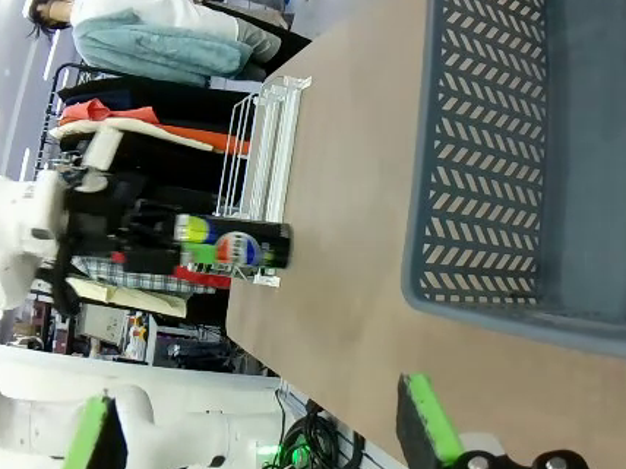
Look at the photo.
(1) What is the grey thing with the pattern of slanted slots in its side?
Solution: It's a plastic basket.
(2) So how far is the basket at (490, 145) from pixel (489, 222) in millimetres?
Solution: Estimated: 53 mm.
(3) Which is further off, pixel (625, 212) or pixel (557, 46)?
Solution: Pixel (557, 46).
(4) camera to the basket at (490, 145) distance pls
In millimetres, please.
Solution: Depth: 350 mm.
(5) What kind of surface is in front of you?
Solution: A brown tabletop.
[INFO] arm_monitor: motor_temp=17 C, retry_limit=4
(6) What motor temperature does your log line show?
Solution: 17 C
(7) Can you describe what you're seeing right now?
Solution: I see a brown tabletop with a grey plastic basket and a white wire rack on it, a robot arm holding a dark can-like object with a colourful label, and clothes hanging in the background.
